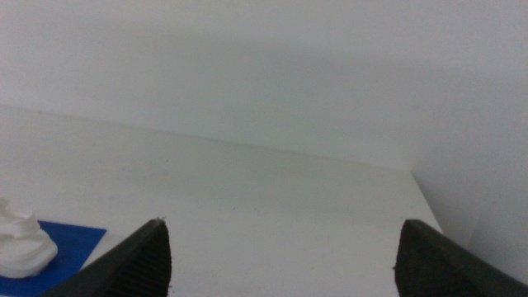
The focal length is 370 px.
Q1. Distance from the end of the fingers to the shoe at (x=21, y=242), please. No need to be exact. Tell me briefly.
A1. Estimated at 0.31 m.

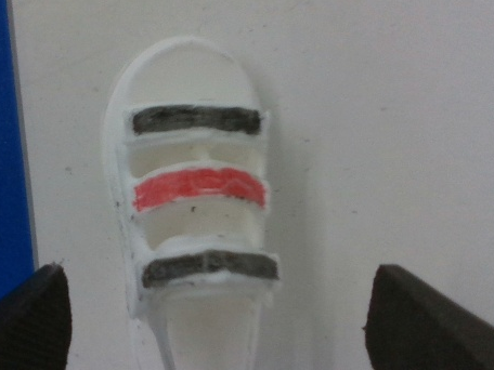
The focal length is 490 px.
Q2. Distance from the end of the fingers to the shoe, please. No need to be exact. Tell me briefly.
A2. Estimated at 0.04 m.

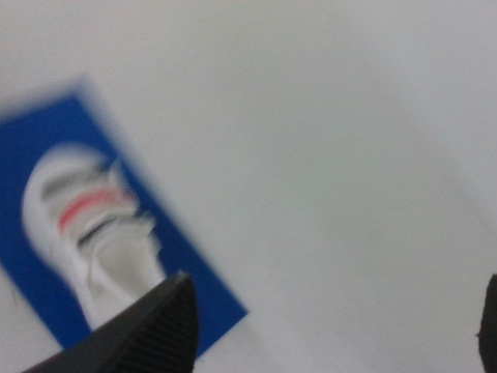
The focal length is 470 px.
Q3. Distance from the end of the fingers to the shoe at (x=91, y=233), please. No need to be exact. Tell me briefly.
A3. Estimated at 0.23 m.

